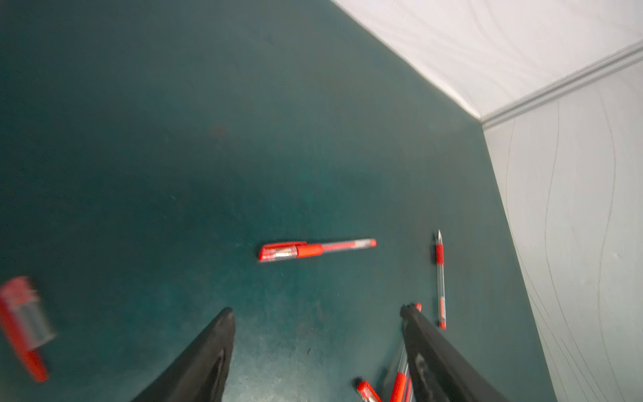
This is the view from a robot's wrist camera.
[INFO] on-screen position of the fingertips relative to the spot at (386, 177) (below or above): below
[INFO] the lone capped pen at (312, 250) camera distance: 22.7 cm
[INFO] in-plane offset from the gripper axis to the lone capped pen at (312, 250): 0.5 cm left, 6.2 cm down
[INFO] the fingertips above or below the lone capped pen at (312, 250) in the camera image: below
